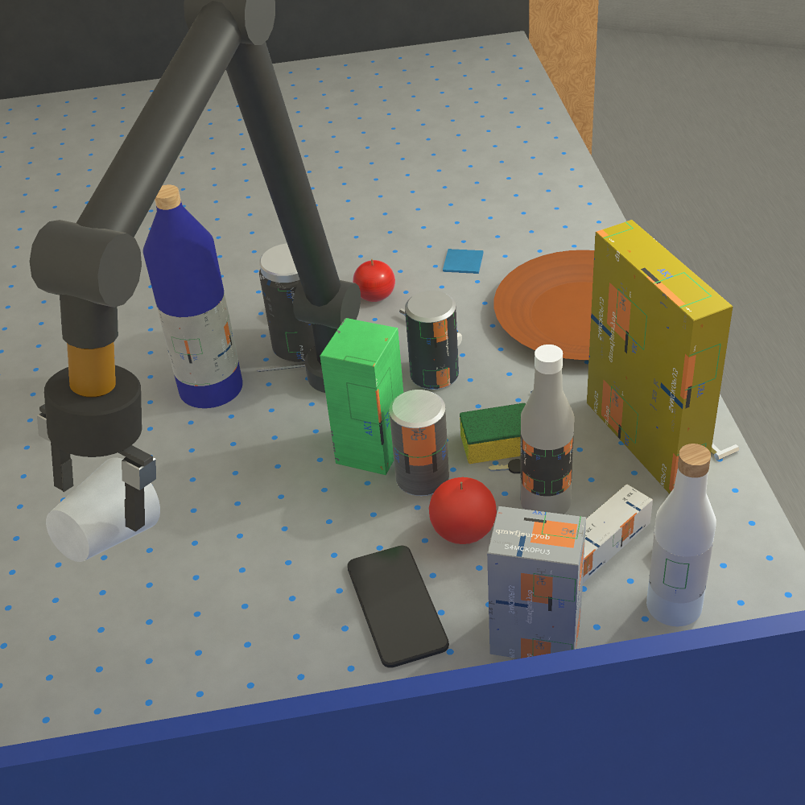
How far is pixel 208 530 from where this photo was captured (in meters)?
1.437

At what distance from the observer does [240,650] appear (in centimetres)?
130.3

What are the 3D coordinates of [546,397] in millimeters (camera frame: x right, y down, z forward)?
(157, -6, 1305)

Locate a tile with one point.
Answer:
(463, 261)

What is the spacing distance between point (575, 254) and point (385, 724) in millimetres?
945

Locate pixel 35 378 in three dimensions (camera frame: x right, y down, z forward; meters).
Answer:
(-0.513, -0.033, 1.673)

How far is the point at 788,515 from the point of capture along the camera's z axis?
2.330m

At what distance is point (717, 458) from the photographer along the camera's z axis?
1.466m

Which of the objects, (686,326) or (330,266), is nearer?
(686,326)

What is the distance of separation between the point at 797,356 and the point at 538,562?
1715 millimetres

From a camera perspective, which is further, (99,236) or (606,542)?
(606,542)

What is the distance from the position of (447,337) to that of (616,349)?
0.748 ft

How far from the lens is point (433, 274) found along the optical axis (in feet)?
5.885

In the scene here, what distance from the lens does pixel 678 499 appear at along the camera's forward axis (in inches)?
46.66

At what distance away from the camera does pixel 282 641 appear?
130.8 cm

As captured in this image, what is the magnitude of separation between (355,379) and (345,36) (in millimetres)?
1170

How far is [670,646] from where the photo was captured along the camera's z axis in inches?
39.84

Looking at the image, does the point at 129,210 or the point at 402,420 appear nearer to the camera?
the point at 129,210
